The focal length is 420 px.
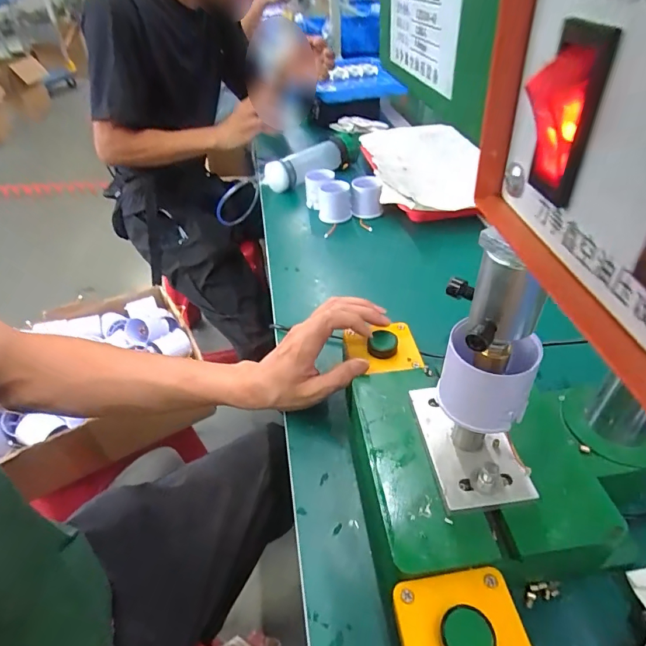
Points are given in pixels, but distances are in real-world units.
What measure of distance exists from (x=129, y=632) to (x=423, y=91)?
0.54 meters

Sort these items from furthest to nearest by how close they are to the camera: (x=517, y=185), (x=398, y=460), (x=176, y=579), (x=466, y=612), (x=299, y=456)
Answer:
(x=176, y=579) > (x=299, y=456) > (x=398, y=460) > (x=466, y=612) > (x=517, y=185)

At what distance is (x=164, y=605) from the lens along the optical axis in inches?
18.25

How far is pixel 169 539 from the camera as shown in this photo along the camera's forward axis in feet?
1.67

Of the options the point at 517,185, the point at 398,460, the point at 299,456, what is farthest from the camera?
the point at 299,456

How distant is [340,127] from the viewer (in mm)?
1052

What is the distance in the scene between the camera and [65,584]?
35.9cm

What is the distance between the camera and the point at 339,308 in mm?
387

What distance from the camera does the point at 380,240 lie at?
0.69 metres

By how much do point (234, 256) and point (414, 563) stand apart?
36.28 inches

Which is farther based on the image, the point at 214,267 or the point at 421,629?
the point at 214,267

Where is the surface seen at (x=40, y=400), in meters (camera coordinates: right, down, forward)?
(-0.257, 0.070, 0.384)

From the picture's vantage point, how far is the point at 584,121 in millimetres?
75

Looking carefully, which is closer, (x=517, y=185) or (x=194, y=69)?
(x=517, y=185)

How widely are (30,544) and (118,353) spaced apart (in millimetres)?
168

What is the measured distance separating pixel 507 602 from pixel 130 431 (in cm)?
59.8

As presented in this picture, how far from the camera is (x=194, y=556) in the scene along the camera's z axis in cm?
51.1

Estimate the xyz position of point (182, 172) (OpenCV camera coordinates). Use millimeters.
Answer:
(-354, -380, 1062)

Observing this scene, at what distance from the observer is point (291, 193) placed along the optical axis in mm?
806

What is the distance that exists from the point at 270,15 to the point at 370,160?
4.410 feet

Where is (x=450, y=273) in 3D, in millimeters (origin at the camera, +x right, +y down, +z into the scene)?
(202, -78, 670)

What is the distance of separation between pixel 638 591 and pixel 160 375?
1.341 ft

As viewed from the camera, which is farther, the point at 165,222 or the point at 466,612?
the point at 165,222
